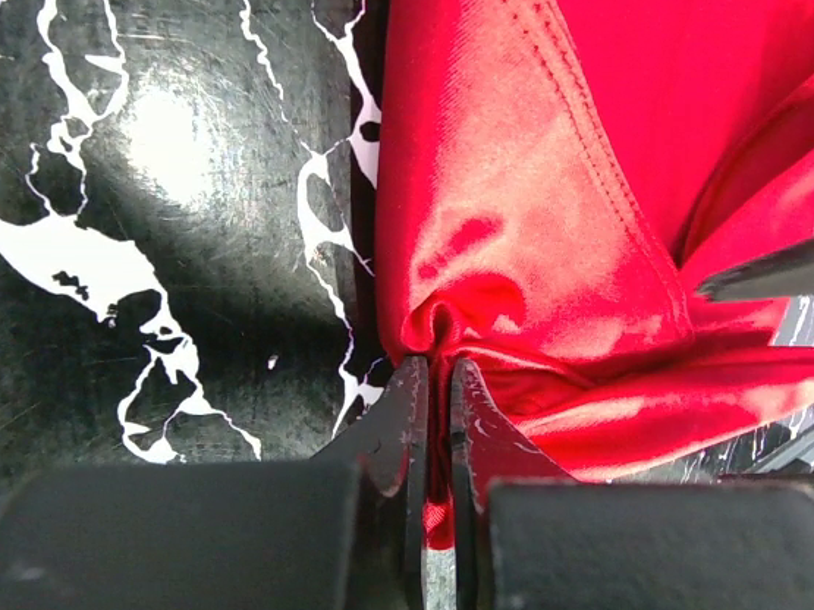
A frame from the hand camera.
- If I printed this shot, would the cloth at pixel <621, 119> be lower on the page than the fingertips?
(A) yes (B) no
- B
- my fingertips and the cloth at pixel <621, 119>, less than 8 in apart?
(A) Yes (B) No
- A
